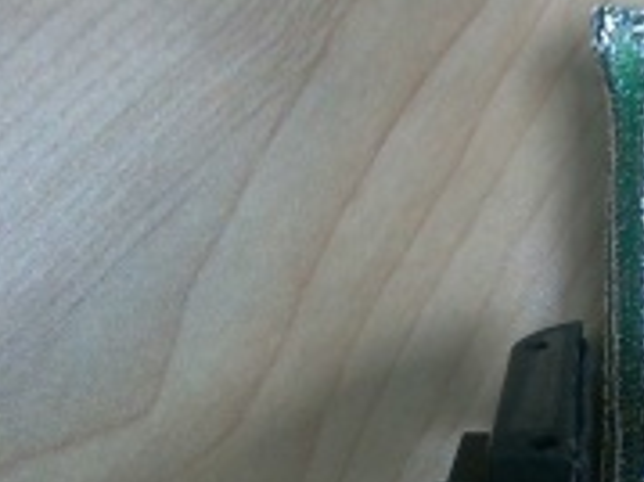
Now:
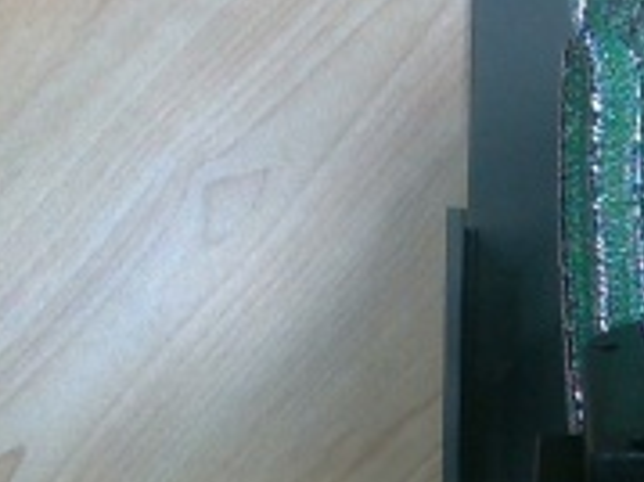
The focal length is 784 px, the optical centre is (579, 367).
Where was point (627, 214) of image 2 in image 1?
moved
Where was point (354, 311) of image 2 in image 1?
out of view
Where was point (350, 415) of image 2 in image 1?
out of view
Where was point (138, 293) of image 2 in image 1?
out of view
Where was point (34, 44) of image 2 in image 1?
out of view
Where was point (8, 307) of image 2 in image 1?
out of view
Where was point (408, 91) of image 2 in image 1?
out of view
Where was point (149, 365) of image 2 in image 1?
out of view
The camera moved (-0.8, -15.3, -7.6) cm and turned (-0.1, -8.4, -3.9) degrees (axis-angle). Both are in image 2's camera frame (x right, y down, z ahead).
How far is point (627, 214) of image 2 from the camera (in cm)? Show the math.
Same point in image 1: it moved, so can't triangulate
Estimated depth ≈ 11.9 cm
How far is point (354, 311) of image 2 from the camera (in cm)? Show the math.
Same point in image 1: out of view, so can't triangulate
Estimated depth ≈ 17.9 cm
